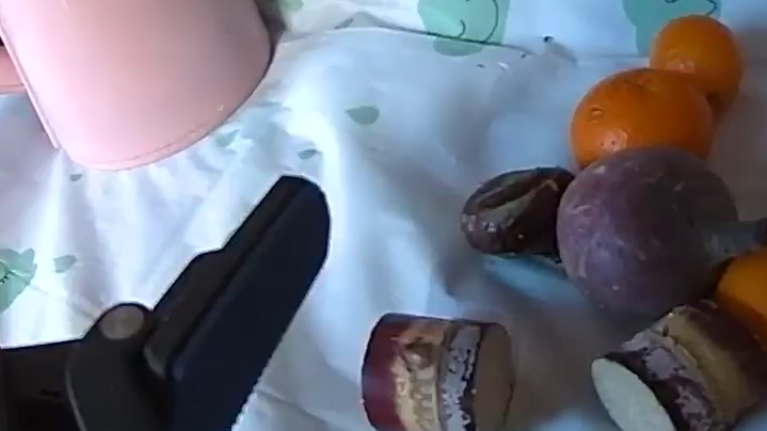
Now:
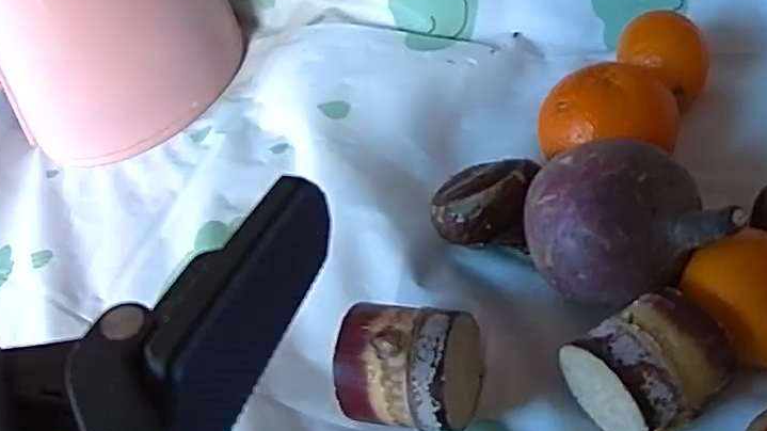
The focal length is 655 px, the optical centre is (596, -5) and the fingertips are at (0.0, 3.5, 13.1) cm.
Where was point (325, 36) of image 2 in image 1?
[354, 40]
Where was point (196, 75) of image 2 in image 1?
[223, 78]
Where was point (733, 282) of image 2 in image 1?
out of view
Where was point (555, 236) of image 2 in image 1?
[589, 247]
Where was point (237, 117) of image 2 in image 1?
[264, 122]
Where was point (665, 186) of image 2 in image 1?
[701, 195]
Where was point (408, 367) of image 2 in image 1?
[438, 380]
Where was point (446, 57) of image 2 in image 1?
[477, 61]
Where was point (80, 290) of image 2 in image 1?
[103, 294]
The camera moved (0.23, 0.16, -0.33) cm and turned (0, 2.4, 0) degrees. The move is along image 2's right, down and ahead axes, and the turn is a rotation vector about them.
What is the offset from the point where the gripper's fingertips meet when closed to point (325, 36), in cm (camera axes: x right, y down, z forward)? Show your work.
In image 1: (354, 40)
Lens distortion: too large to triangulate
Depth ≈ 29.2 cm
Right of the camera ≈ -12.9 cm
Down from the camera ≈ 2.0 cm
Offset = (right, down, depth) - fingertips = (-12.9, 2.0, 29.2) - (0.0, 3.5, 13.1) = (-12.9, -1.5, 16.1) cm
Is that point where the fingertips would close? no
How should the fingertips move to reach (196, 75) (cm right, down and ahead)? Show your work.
In image 1: (223, 78)
Lens distortion: too large to triangulate
Depth ≈ 26.9 cm
Right of the camera ≈ -19.1 cm
Down from the camera ≈ 3.8 cm
Offset = (right, down, depth) - fingertips = (-19.1, 3.8, 26.9) - (0.0, 3.5, 13.1) = (-19.1, 0.3, 13.8) cm
Is that point where the fingertips would close? no
